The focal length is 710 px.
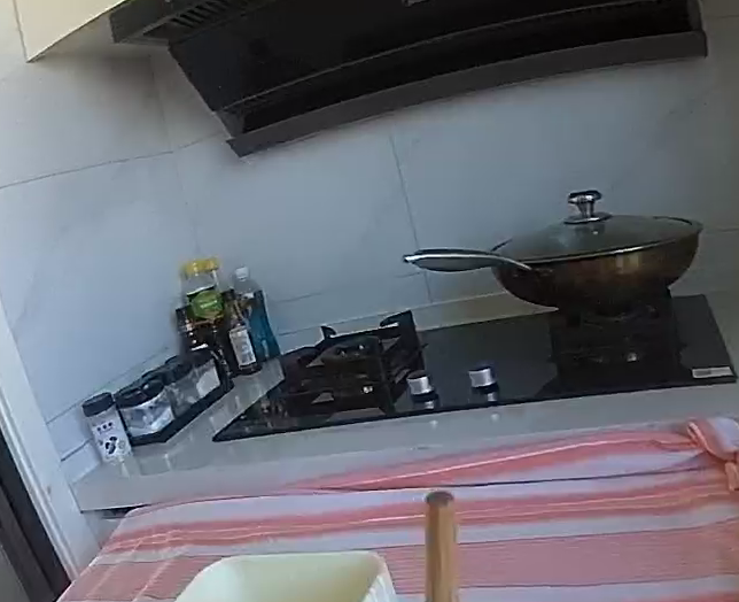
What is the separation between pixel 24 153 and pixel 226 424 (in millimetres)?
595

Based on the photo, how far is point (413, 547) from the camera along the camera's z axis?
688 millimetres

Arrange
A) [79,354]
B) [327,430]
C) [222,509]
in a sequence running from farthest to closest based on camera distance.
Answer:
1. [79,354]
2. [327,430]
3. [222,509]

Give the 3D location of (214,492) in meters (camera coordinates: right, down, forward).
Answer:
(-0.218, 0.256, 0.933)

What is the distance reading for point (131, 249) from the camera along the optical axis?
1321mm

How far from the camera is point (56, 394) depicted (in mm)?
1073

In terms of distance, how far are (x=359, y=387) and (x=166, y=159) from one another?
0.732 meters

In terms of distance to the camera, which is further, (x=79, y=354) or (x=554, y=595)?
(x=79, y=354)

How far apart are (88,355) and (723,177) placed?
114.8cm

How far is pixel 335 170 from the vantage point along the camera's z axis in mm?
1395

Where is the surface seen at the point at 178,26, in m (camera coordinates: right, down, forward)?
(-0.323, -0.481, 1.111)

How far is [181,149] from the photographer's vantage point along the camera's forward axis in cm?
149.3

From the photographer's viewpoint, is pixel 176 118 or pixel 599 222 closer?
pixel 599 222

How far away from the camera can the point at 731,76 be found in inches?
43.02

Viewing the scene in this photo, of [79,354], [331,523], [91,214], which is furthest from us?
[91,214]

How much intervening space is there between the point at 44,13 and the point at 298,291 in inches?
30.64

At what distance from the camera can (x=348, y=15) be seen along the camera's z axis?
44.40 inches

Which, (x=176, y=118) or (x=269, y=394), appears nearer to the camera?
(x=269, y=394)

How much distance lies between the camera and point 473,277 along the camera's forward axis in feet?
4.440

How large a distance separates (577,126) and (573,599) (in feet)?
2.998

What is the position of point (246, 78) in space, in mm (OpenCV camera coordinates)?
(-226, -416, 1241)

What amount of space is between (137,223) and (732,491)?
1.153 m

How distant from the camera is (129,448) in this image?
1.102m
